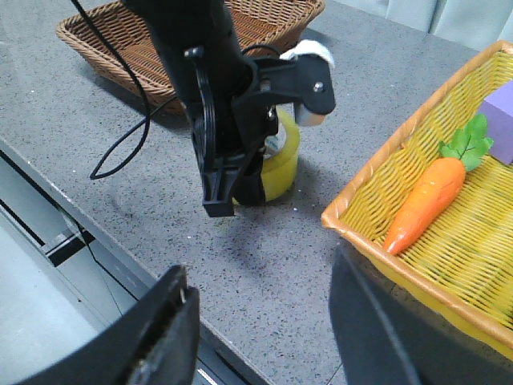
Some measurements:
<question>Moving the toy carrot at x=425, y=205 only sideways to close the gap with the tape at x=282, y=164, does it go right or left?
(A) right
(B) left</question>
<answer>(B) left</answer>
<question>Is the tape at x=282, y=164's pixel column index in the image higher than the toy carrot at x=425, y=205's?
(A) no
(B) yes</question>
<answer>(A) no</answer>
